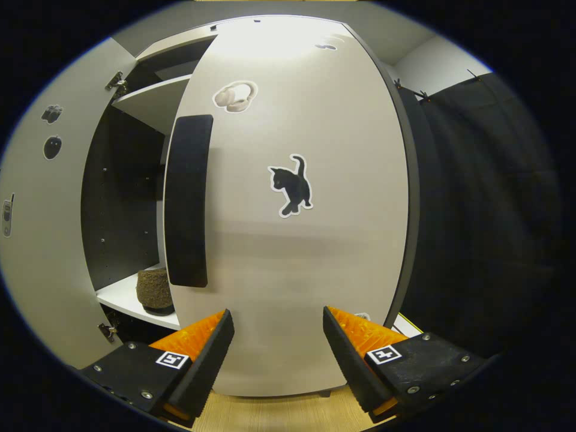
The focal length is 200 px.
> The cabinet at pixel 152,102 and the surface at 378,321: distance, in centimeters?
Straight line: 62.2 centimeters.
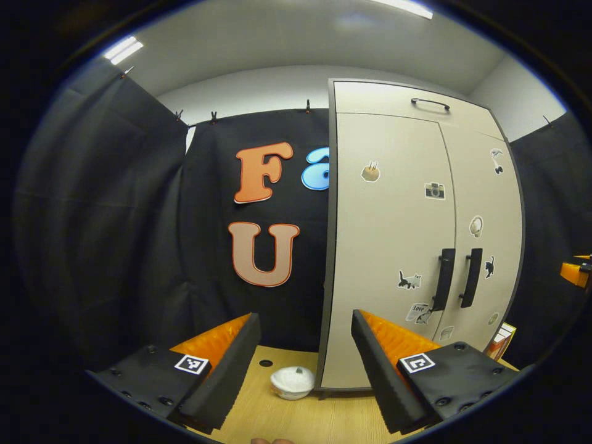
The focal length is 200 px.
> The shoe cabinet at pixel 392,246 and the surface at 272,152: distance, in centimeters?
Straight line: 77.8 centimeters.
